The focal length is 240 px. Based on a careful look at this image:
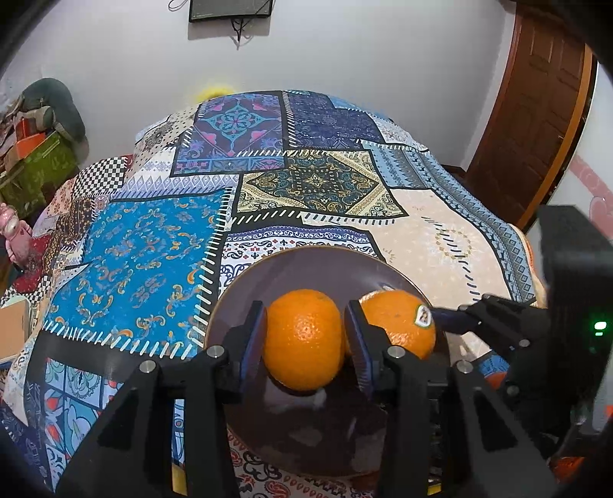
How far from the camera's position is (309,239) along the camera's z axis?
0.813 feet

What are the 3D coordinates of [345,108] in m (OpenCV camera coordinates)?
(0.095, -0.347, 0.511)

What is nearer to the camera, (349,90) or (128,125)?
(128,125)

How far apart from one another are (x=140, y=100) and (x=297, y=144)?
1.141 meters

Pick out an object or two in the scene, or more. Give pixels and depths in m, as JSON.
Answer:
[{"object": "dark brown plate", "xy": [307, 267], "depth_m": 0.207}, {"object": "plain orange", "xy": [303, 339], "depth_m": 0.114}]

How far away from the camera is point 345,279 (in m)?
0.211

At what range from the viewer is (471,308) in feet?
0.453

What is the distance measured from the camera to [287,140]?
1.336ft

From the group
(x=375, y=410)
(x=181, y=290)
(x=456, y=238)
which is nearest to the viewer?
(x=375, y=410)

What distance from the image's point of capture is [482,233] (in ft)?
0.864

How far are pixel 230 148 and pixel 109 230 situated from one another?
0.250 meters

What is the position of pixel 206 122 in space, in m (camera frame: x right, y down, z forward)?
(-0.198, -0.245, 0.385)

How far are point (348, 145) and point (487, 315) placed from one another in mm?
385

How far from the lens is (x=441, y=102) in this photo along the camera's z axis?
1.303m

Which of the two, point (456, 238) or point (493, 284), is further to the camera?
point (456, 238)

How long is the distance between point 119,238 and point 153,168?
14.0 cm

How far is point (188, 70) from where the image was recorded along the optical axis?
0.829 meters

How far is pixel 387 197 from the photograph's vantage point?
1.148 ft
